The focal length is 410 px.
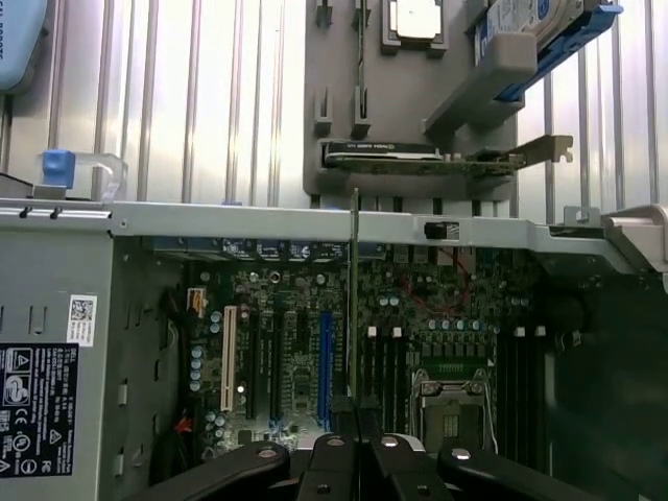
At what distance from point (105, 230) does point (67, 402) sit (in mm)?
88

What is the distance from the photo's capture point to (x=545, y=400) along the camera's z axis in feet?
1.24

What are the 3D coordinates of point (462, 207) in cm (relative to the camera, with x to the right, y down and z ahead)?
(12.9, -4.8, 40.7)

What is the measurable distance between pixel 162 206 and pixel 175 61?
0.797ft

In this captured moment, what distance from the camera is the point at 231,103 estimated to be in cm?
38.7

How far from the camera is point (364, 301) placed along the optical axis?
0.37 metres

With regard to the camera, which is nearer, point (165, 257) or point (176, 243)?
point (176, 243)

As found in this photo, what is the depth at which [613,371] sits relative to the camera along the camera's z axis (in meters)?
0.30

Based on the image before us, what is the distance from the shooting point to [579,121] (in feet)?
1.41

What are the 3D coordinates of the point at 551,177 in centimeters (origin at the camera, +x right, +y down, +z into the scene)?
(22.5, -8.0, 42.0)

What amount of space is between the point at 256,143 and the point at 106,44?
16.5 cm

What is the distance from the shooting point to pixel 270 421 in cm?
34.9

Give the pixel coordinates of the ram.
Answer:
[355, 304]

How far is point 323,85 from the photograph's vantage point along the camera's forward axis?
0.39 meters

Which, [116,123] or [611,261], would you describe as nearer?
[611,261]

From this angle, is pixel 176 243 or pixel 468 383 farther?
pixel 468 383

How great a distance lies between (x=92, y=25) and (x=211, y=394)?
0.35 m

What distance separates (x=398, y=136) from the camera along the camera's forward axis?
0.40m
